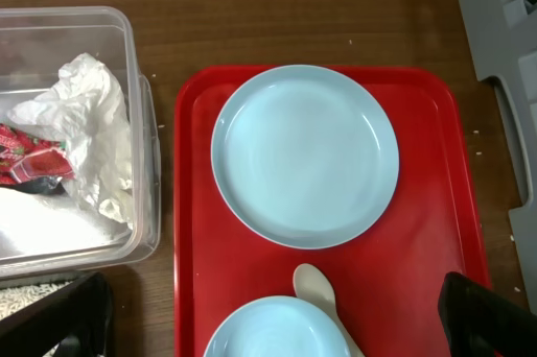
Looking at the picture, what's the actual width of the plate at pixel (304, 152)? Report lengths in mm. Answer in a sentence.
From the image, the width of the plate at pixel (304, 152) is estimated at 185 millimeters.

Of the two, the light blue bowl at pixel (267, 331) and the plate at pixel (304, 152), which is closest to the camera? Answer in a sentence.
Of the light blue bowl at pixel (267, 331) and the plate at pixel (304, 152), the lower depth value goes to the light blue bowl.

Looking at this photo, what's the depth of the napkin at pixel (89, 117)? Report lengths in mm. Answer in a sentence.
Along the camera's viewing axis, the napkin at pixel (89, 117) is 261 millimeters out.

